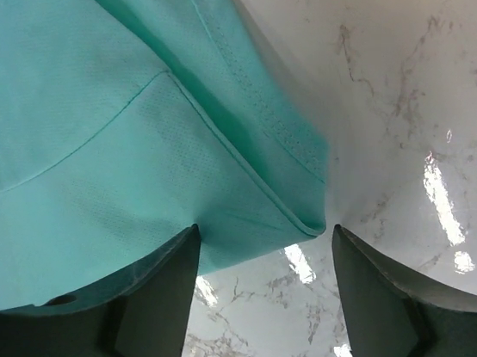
The distance from the camera to the teal cloth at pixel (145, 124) is 14.9 centimeters.
The left/right displacement of the teal cloth relative to the tool tip is 5.3 centimeters left.
